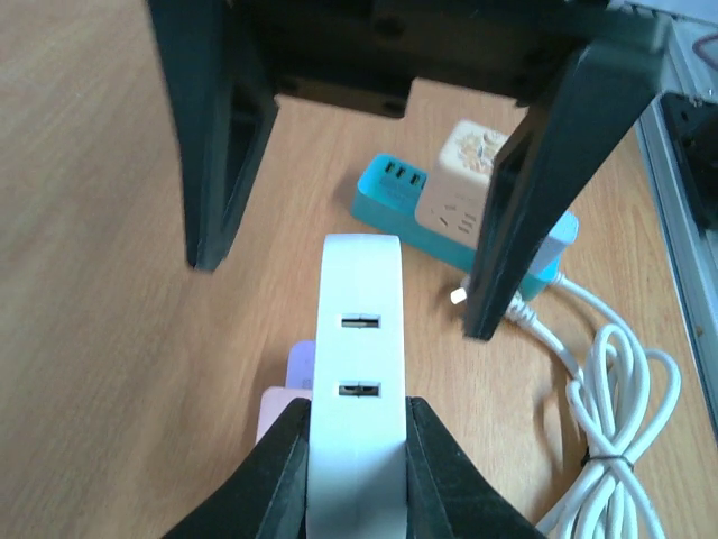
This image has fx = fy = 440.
Say which is nearer to the lens: the point at 118,62 or the point at 457,40.
Answer: the point at 457,40
Please report the distance between the lens and the point at 582,317.
Answer: approximately 13.1 inches
If I'm looking through this camera, how far away is the point at 693,465?
Answer: approximately 11.3 inches
